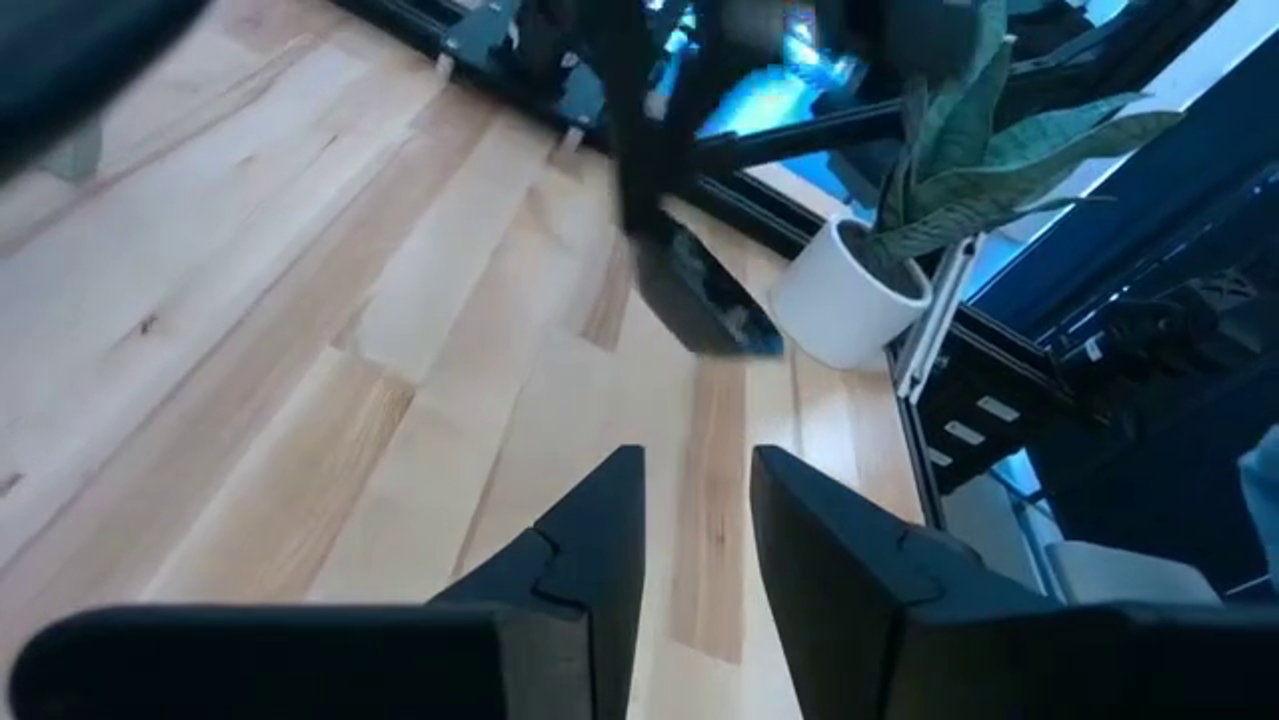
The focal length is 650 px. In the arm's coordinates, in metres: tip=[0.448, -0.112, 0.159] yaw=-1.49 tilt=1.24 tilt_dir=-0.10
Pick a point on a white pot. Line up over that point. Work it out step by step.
White pot: at (842, 313)
Where the gripper would land: below the image
Offset right in the image ≈ 0.201 m
Offset up in the image ≈ 0.300 m
Image right, in the arm's axes = (cos(yaw), sin(yaw)) = (cos(-1.49), sin(-1.49)) = (0.081, -0.997)
Image up, in the arm's axes = (-sin(yaw), cos(yaw)) = (0.997, 0.081)
Move = offset right × image right + offset up × image up = 0.201 × (0.081, -0.997) + 0.300 × (0.997, 0.081) = (0.315, -0.176) m
Goal = tip + move = (0.448, -0.112) + (0.315, -0.176) = (0.763, -0.288) m
Length of the move = √(0.315² + (-0.176)²) = 0.361 m
Lined up before the move (within 0.02 m)? 0.361 ≥ 0.02, so no
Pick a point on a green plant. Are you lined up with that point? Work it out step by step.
Green plant: at (970, 179)
Where the gripper would land: below the image
Offset right in the image ≈ 0.207 m
Offset up in the image ≈ 0.299 m
Image right, in the arm's axes = (cos(yaw), sin(yaw)) = (cos(-1.49), sin(-1.49)) = (0.081, -0.997)
Image up, in the arm's axes = (-sin(yaw), cos(yaw)) = (0.997, 0.081)
Move = offset right × image right + offset up × image up = 0.207 × (0.081, -0.997) + 0.299 × (0.997, 0.081) = (0.315, -0.182) m
Goal = tip + move = (0.448, -0.112) + (0.315, -0.182) = (0.763, -0.294) m
Length of the move = √(0.315² + (-0.182)²) = 0.364 m
Lined up (within 0.02 m)? 0.364 ≥ 0.02, so no
